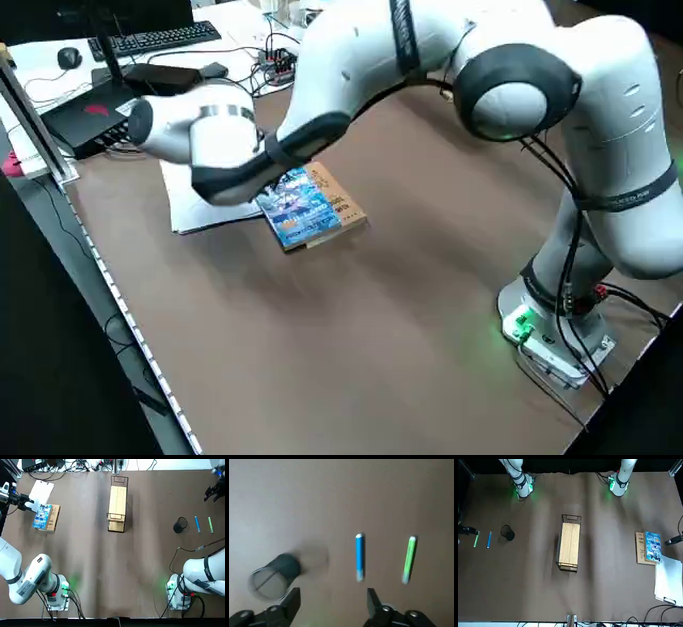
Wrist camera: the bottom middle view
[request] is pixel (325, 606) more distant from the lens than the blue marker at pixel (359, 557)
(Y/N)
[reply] Y.
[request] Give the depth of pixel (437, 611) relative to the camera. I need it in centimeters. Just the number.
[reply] 41.5
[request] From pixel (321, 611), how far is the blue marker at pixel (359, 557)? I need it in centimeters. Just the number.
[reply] 23.0
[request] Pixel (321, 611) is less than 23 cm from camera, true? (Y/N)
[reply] N.
